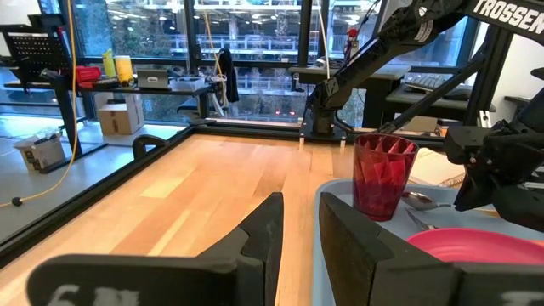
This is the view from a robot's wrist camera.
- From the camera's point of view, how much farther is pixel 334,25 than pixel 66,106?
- About 64 cm.
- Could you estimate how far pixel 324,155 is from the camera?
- About 66 cm.
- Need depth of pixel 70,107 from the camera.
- About 233 cm.
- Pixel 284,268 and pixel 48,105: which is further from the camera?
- Pixel 48,105.
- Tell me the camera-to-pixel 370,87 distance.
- About 106 cm.
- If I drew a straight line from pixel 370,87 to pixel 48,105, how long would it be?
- About 411 cm.
